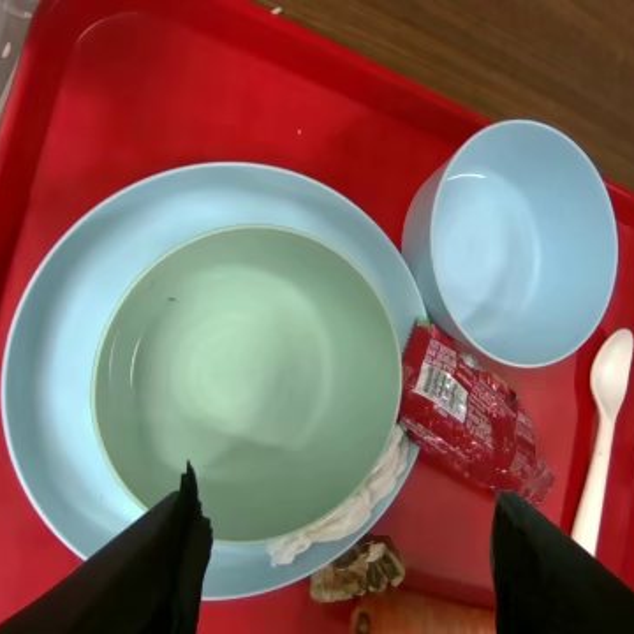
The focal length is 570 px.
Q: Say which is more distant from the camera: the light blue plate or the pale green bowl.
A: the pale green bowl
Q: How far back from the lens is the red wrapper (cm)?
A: approx. 28.2 cm
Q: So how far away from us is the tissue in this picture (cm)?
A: approx. 25.3 cm
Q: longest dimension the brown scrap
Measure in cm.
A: approx. 4.3 cm
